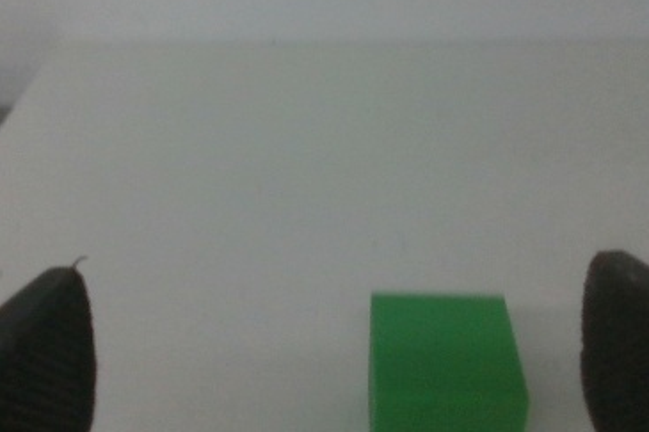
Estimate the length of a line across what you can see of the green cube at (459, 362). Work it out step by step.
True span ≈ 5.2 cm
Opposite edges: (370, 362), (518, 362)
Span in pixels = 518 - 370 = 148 px
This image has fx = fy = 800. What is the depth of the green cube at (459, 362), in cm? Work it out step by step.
Depth = focal length * true span / span in pixels = 800 * 5.2 / 148 = 28.1 cm
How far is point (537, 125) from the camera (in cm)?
53.3
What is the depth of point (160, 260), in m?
0.411
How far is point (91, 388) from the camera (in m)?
0.117
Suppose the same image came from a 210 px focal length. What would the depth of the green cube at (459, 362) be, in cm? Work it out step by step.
Depth = focal length * true span / span in pixels = 210 * 5.2 / 148 = 7.4 cm
